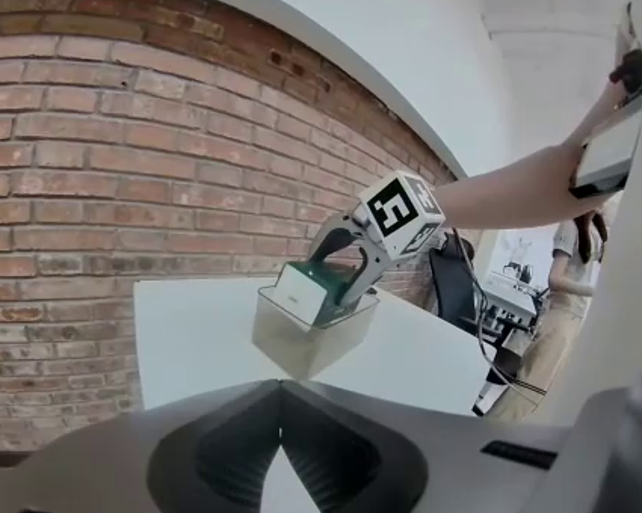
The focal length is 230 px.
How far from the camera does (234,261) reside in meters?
0.607

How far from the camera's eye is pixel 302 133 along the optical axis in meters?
0.634

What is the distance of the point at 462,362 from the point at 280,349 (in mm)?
434

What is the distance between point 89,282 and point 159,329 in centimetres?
26.1

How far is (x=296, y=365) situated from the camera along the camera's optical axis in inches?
11.77

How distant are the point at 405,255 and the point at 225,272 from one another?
482 mm

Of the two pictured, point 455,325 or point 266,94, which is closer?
point 266,94

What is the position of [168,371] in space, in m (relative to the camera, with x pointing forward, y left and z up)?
(0.240, 0.199, -0.154)

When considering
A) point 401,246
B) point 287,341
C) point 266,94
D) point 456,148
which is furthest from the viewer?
point 456,148

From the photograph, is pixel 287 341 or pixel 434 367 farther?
pixel 434 367

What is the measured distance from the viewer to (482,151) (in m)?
1.459

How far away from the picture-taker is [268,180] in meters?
0.605

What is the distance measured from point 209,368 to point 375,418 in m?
0.289

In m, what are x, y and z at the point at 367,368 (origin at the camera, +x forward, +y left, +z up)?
(0.377, -0.086, -0.195)

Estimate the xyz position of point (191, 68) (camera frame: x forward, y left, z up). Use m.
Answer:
(0.383, 0.272, 0.433)

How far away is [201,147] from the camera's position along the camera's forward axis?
0.460 meters

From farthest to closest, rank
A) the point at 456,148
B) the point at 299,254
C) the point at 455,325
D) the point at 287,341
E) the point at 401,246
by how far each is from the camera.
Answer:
the point at 455,325 → the point at 456,148 → the point at 299,254 → the point at 287,341 → the point at 401,246

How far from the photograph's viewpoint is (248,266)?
641 millimetres

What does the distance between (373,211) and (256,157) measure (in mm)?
418

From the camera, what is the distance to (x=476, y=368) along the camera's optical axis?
45.7 cm

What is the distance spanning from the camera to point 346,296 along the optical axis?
33.3 cm

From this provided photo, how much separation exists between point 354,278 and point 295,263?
88mm

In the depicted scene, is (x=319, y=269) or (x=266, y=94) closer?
(x=319, y=269)
